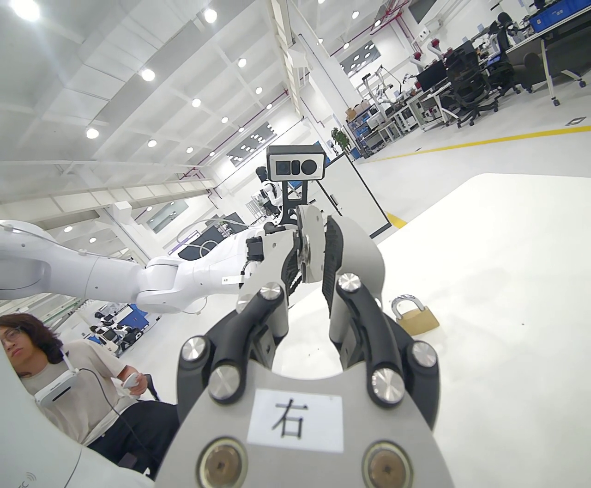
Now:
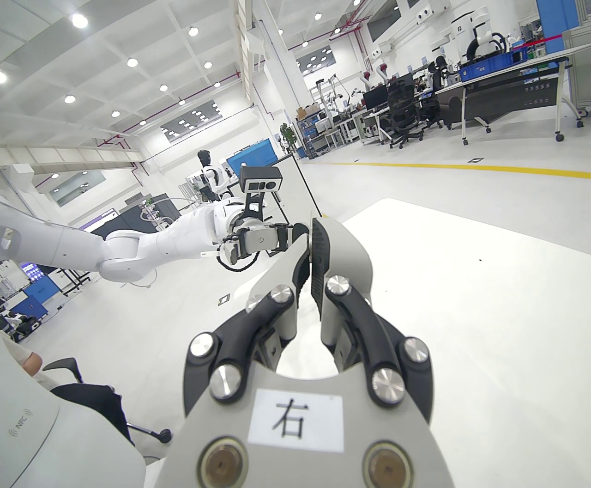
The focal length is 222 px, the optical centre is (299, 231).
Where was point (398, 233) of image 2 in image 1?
[522, 218]
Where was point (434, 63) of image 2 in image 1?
[496, 22]
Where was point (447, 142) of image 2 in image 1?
[532, 107]
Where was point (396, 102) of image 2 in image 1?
[458, 75]
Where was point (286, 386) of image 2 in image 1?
on the gripper
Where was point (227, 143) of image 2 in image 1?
hidden
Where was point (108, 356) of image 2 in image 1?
hidden
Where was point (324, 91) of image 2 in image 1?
[373, 86]
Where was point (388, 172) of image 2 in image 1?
[462, 154]
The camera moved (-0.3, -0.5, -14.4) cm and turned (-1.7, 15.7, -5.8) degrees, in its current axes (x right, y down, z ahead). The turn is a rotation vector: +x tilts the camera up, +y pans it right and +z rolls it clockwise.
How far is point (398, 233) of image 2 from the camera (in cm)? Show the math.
Same point in image 1: (522, 218)
Lens distortion: too large to triangulate
Depth: about 54.7 cm
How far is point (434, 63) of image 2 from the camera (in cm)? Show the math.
Same point in image 1: (496, 22)
Lens distortion: too large to triangulate
Depth: about 373.6 cm
